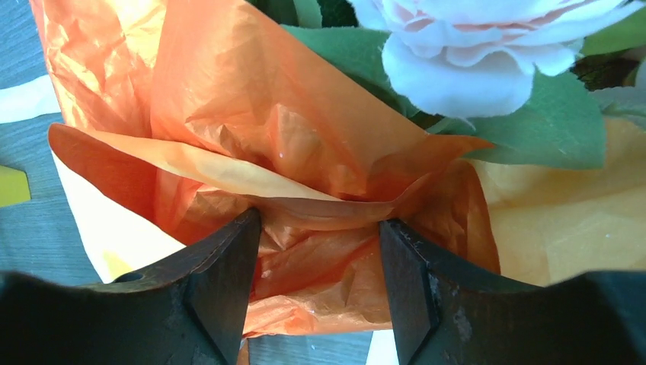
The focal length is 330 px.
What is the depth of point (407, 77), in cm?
10.1
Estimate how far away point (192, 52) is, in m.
0.12
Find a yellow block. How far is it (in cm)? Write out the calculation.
Position in the image: (14, 185)
Opposite edges: (15, 169), (15, 203)
Apparent span = 203 - 169 = 34 px
True span ~ 2.8 cm
Depth = focal length * true span / apparent span = 330 * 2.8 / 34 = 27.2 cm
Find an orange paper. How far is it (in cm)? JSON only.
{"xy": [221, 125], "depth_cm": 12.3}
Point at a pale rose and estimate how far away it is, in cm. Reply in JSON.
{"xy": [467, 47], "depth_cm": 9.3}
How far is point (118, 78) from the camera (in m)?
0.15
